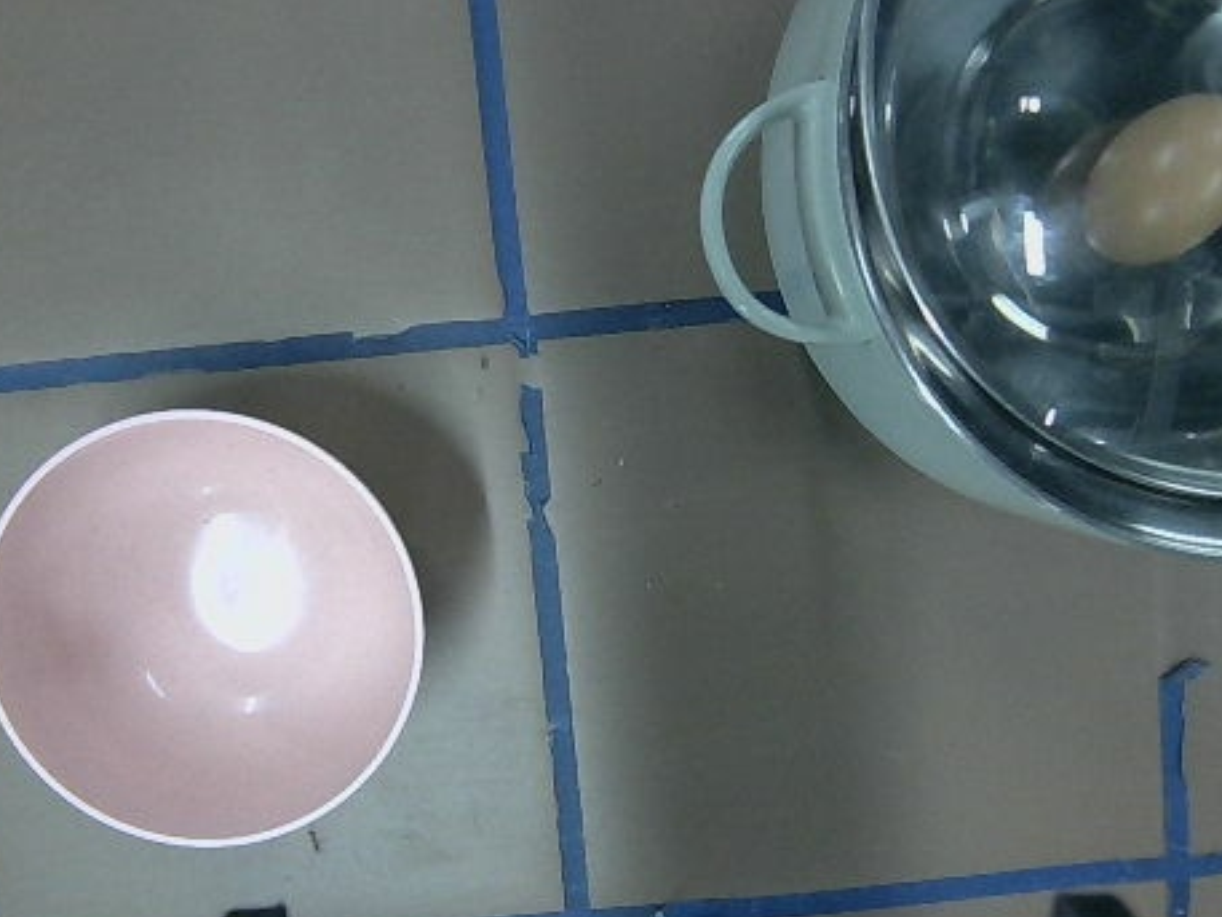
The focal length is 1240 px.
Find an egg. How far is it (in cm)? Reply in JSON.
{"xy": [1175, 172], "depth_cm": 38.3}
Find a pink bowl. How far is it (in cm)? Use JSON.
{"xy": [199, 605], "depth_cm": 46.9}
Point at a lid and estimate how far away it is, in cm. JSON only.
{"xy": [1132, 124], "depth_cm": 40.0}
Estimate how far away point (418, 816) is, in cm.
49.0
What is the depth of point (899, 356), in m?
0.332
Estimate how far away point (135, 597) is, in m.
0.463
